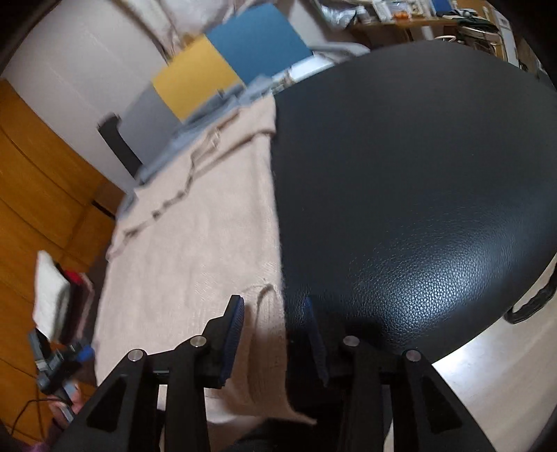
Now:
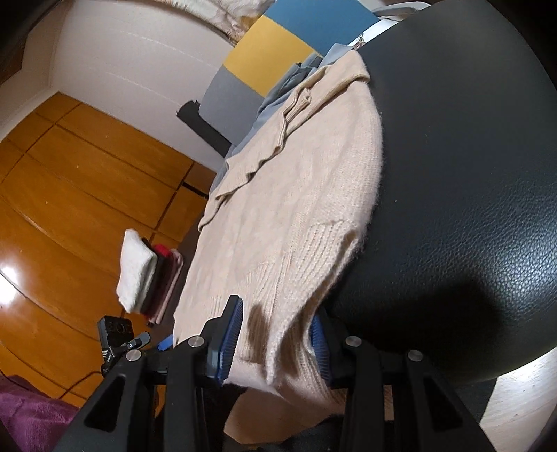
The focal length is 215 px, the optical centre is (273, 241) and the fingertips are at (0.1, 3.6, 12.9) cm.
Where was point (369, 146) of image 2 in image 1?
[259, 214]
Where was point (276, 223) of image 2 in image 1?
[178, 272]
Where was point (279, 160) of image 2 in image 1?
[181, 207]
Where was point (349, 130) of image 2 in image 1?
[244, 191]
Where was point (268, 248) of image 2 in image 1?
[173, 294]
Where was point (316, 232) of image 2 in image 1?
[214, 290]
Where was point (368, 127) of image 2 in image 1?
[260, 193]
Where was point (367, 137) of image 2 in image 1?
[258, 204]
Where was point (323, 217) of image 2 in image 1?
[218, 276]
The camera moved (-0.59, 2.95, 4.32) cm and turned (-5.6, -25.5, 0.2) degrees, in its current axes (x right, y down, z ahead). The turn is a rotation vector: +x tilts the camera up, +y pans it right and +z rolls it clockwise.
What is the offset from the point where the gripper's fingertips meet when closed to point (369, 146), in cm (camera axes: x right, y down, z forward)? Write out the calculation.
In image 1: (259, 214)
Lens distortion: too large to triangulate
Depth ≈ 12.7 cm
Right of the camera ≈ 6.6 cm
Down from the camera ≈ -6.6 cm
Offset = (right, down, depth) − fingertips = (6.6, -6.6, 12.7) − (0.1, 3.6, 12.9) = (6.5, -10.2, -0.2) cm
Between the fingers? no
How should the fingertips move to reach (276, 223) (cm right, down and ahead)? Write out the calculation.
In image 1: (178, 272)
Lens distortion: too large to triangulate
Depth ≈ 19.5 cm
Right of the camera = (x − centre x) × depth / focal length = (276 − 273) × 19.5 / 215 = 0.3 cm
Down from the camera = (y − centre y) × depth / focal length = (223 − 241) × 19.5 / 215 = -1.6 cm
Offset = (right, down, depth) − fingertips = (0.3, -1.6, 19.5) − (0.1, 3.6, 12.9) = (0.2, -5.2, 6.6) cm
Between the fingers? no
